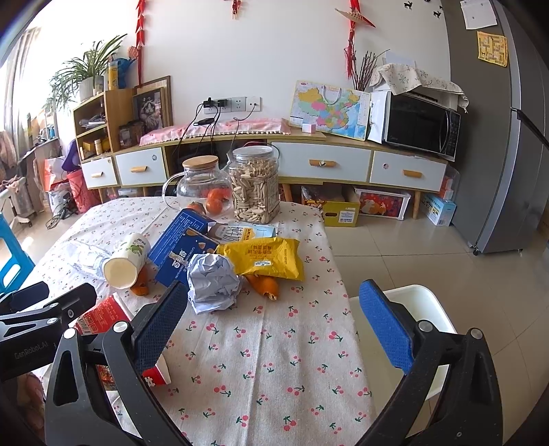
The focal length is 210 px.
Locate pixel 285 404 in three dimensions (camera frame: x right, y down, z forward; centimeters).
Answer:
(1.1, 18.3, 15.7)

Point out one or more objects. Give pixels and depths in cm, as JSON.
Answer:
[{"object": "low cabinet", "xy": [309, 165], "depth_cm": 92.9}, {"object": "white bin", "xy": [422, 303], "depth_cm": 33.2}, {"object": "paper ball", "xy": [213, 281], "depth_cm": 24.8}]

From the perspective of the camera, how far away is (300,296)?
287mm

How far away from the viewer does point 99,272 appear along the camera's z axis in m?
0.281

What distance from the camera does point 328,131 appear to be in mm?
989

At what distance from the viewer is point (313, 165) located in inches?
36.59

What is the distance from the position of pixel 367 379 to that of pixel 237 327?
17.3 cm

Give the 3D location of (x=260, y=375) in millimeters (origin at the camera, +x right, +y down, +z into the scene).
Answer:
(-15, 163, 186)

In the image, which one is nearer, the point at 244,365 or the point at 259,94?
the point at 244,365

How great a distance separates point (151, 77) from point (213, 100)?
1.673 ft

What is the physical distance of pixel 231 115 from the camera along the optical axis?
1078 mm

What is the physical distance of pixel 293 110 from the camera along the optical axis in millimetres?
1007

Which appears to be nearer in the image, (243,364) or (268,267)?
(243,364)

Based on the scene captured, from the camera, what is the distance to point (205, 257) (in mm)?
235

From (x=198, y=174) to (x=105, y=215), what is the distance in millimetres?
351

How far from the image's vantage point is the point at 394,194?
0.993m

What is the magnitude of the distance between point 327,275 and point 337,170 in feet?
2.362

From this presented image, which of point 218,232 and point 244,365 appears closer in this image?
point 244,365
